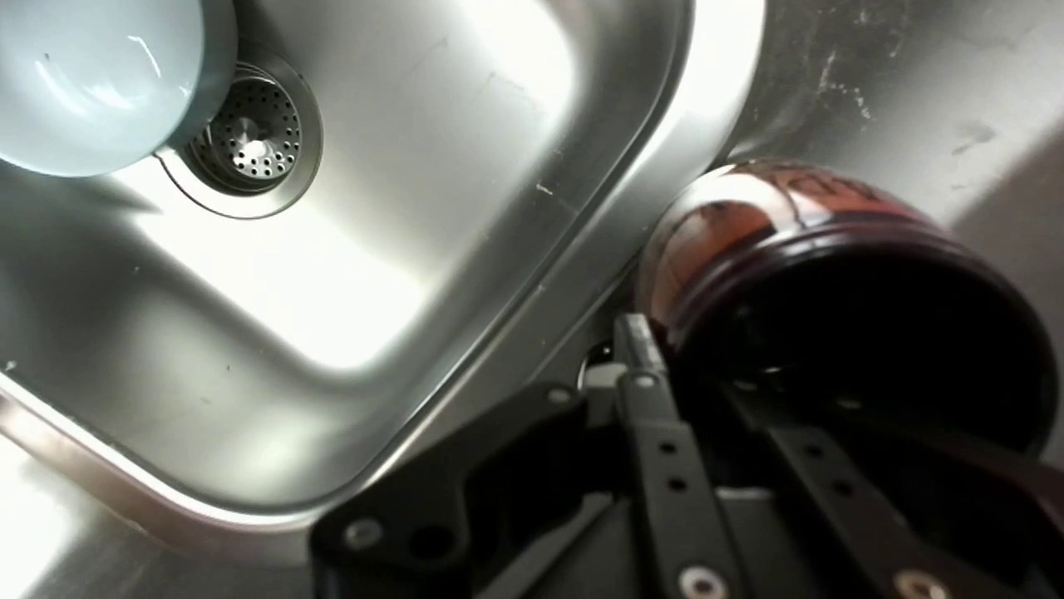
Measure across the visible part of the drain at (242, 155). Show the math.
Actual span ~ 11.3 cm
Edges: (205, 207), (301, 77)
Span in pixels = sqrt((301 - 205)**2 + (207 - 77)**2) = 162 px
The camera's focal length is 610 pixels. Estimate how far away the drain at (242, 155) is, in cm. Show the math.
Depth = focal length * actual span / span in pixels = 610 * 11.3 / 162 = 42.5 cm
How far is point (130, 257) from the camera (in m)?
0.422
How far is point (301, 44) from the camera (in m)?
0.389
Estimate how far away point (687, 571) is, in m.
0.071
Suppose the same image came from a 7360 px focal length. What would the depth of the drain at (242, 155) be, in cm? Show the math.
Depth = focal length * actual span / span in pixels = 7360 * 11.3 / 162 = 513.4 cm
